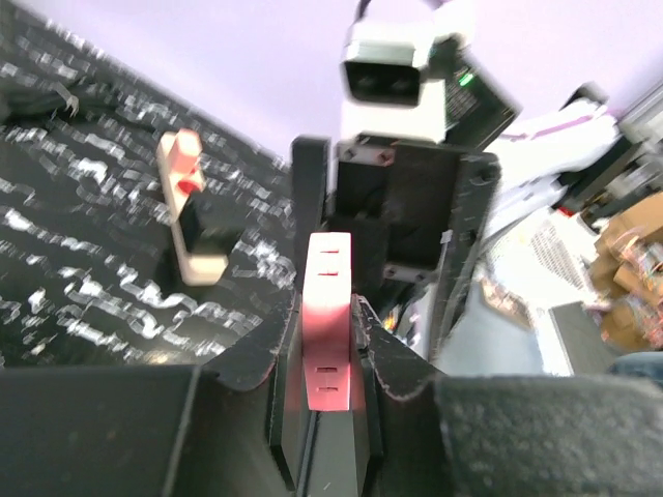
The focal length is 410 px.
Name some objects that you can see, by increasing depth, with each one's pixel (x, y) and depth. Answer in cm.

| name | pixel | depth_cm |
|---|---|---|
| black plastic part | [478, 180] | 20.2 |
| black plastic part | [367, 82] | 21.1 |
| black plastic part | [422, 183] | 21.6 |
| black plastic part | [361, 189] | 22.6 |
| black plastic part | [478, 112] | 27.3 |
| black plastic part | [591, 91] | 44.4 |
| black plastic part | [208, 228] | 45.6 |
| cardboard box | [620, 326] | 319.9 |
| cardboard box | [625, 276] | 330.9 |

